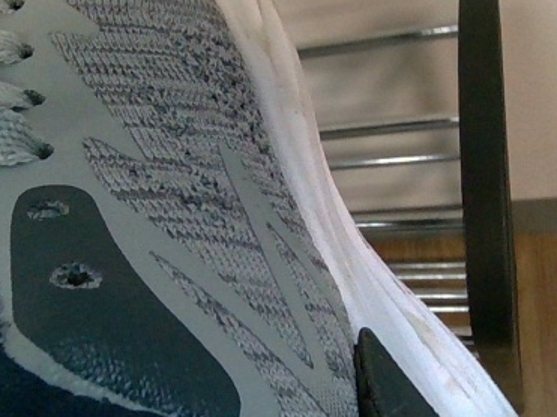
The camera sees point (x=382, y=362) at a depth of 3.3 inches.
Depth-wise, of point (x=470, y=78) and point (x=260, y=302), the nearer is point (x=260, y=302).
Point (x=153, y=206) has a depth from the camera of 3.0 inches.
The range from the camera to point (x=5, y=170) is 3.0 inches.
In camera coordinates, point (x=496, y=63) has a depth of 10.4 inches.
